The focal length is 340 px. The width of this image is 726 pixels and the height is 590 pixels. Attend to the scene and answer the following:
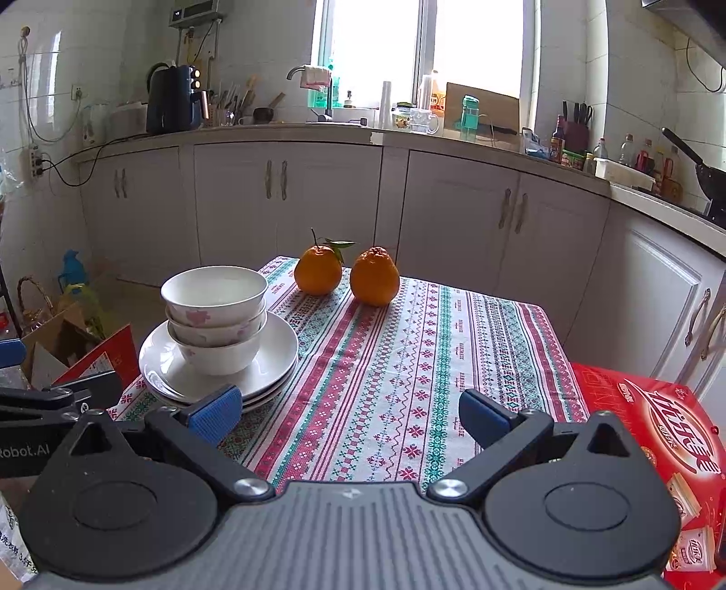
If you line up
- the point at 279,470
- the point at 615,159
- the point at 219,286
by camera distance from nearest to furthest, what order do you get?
the point at 279,470 < the point at 219,286 < the point at 615,159

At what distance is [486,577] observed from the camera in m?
0.032

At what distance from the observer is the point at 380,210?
1120 millimetres

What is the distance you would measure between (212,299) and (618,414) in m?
0.563

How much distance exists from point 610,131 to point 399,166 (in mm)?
948

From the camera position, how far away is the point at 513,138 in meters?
1.226

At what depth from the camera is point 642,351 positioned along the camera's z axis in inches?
26.52

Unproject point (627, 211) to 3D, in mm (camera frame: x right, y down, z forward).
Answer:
(892, -325, 788)

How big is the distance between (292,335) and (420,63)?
1.563m

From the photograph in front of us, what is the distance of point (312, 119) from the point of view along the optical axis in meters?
1.425

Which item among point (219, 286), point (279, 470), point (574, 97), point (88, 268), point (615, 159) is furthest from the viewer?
point (88, 268)

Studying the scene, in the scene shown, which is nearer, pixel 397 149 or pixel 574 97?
pixel 397 149

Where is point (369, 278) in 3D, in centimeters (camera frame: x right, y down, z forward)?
(2.6, -5.2, 52.0)

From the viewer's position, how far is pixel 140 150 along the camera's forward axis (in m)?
1.134

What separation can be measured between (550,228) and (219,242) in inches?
50.07

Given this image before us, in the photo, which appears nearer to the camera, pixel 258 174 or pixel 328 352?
pixel 328 352

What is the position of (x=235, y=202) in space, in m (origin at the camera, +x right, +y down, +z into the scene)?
(-0.450, -0.421, 1.201)

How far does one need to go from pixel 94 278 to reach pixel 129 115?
868 millimetres

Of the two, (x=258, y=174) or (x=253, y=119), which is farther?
(x=253, y=119)

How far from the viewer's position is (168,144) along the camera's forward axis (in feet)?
3.628

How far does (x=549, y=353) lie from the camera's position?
465mm

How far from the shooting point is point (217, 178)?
1.161m

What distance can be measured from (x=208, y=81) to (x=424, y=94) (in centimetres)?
111.9
